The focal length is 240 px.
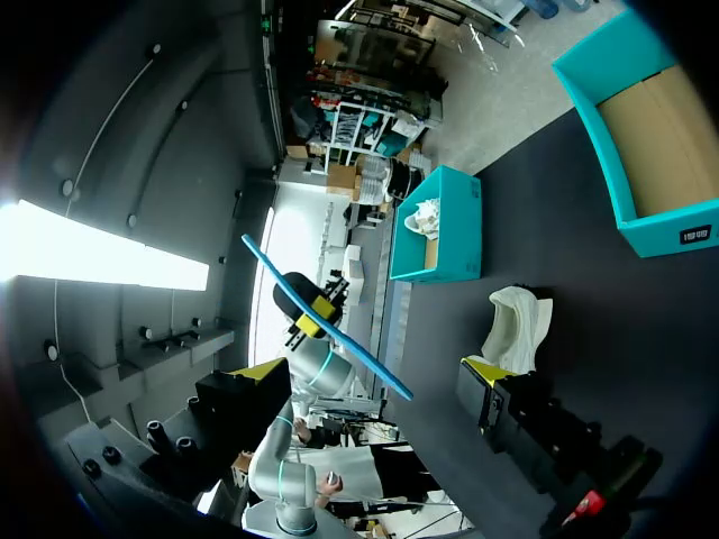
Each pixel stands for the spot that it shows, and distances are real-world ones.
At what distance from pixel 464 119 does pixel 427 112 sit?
0.765 metres

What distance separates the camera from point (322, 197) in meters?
4.831

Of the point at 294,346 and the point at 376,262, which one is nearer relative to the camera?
the point at 294,346

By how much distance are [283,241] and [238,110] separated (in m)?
2.841

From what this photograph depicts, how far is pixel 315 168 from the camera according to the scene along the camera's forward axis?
4.763 m

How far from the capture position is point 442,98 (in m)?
2.606

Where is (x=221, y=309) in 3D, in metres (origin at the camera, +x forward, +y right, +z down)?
(4.306, -3.318, 0.710)

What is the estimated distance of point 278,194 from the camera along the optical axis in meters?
4.727

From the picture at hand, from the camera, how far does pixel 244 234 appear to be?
449.5cm

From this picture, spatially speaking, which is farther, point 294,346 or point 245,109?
point 245,109

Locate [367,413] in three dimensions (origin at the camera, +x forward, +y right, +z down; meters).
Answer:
(2.224, -0.078, 1.468)

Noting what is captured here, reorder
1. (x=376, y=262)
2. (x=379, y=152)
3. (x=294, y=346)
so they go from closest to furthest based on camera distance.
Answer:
(x=294, y=346)
(x=376, y=262)
(x=379, y=152)

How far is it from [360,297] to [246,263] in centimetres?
344.4

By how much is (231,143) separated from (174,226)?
6.626ft

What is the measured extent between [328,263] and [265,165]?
2743 mm

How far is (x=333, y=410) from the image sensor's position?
83.32 inches

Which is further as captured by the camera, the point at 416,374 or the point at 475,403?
the point at 416,374

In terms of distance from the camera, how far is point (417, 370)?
0.860 metres

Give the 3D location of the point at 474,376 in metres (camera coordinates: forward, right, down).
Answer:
(0.088, 0.042, 0.043)

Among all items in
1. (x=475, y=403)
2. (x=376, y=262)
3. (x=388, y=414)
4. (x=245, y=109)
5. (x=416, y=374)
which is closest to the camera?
(x=475, y=403)

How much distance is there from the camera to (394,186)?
1.633m

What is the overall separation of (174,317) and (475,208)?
392.1 centimetres

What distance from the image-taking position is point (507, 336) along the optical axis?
1.288ft
